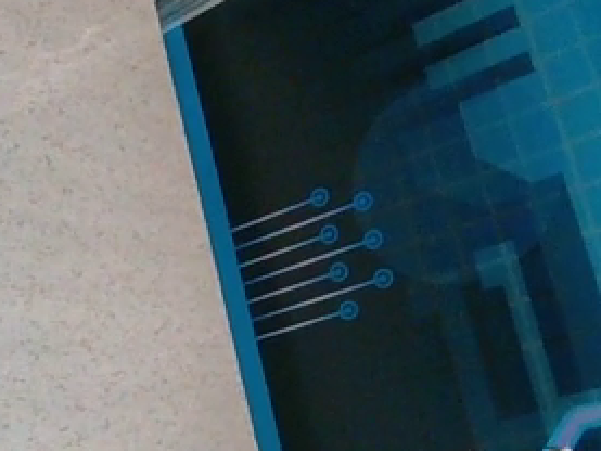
Operator: At what distance from the camera does pixel (380, 85) appear?
Robot: about 80.0 centimeters
Operator: Can you tell how far pixel (139, 142) is from the camera?
Robot: about 72.3 centimeters
Operator: Calculate the distance from pixel (252, 142) to pixel (580, 389).
Robot: about 37.9 centimeters
Operator: depth of pixel (580, 389)
Robot: about 68.7 centimeters
Operator: What's the camera depth reading for pixel (378, 417)?
Robot: about 74.9 centimeters
